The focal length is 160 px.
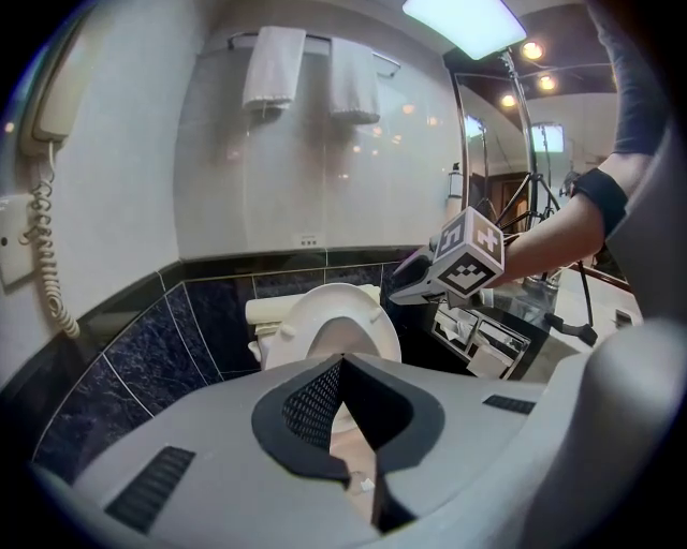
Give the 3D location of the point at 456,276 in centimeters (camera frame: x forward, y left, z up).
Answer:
(16.9, -13.9, -0.5)

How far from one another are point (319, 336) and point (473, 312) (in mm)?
447

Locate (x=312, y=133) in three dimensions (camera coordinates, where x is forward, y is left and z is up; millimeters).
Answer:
(393, 81, 415)

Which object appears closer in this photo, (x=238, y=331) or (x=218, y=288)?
(x=218, y=288)

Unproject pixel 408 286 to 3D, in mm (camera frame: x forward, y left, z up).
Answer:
(269, -119, -26)

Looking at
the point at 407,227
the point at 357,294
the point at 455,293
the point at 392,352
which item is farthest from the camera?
the point at 407,227

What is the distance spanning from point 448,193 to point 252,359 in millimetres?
1099

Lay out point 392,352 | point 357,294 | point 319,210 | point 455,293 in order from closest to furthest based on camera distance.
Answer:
point 455,293
point 357,294
point 392,352
point 319,210

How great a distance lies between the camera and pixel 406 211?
1.905 ft

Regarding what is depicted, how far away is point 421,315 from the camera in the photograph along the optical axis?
1.993ft

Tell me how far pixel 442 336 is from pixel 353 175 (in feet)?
2.082

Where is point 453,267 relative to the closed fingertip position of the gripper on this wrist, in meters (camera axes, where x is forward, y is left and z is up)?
(0.054, -0.122, 0.059)

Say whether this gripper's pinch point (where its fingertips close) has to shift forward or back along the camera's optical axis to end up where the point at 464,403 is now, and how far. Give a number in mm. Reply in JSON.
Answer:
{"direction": "back", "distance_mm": 69}

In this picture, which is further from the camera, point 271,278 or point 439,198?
point 439,198

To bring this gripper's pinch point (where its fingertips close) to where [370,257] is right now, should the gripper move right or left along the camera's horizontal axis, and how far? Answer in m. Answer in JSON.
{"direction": "right", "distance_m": 0.104}

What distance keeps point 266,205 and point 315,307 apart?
12.43 inches

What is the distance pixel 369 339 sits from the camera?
1.173ft

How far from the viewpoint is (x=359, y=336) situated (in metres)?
0.364

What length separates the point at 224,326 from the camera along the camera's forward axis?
47.3 centimetres

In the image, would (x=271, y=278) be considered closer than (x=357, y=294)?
No

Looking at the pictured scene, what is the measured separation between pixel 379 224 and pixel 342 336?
397 millimetres

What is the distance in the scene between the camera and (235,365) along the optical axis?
0.526m

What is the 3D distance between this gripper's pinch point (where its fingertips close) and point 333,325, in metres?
0.255

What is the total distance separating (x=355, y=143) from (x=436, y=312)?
645 millimetres

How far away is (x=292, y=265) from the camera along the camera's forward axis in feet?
1.621

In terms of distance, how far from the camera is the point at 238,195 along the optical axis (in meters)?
0.384

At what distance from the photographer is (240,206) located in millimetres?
395
